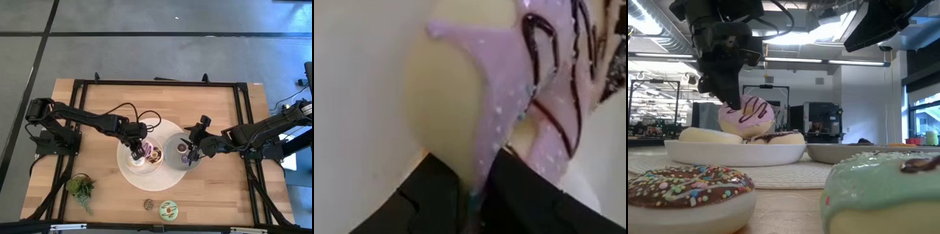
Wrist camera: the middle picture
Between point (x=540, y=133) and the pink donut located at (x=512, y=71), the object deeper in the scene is point (x=540, y=133).
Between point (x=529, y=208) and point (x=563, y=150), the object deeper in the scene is point (x=563, y=150).
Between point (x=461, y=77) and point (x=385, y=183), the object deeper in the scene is point (x=385, y=183).
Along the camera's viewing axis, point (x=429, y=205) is seven centimetres out.
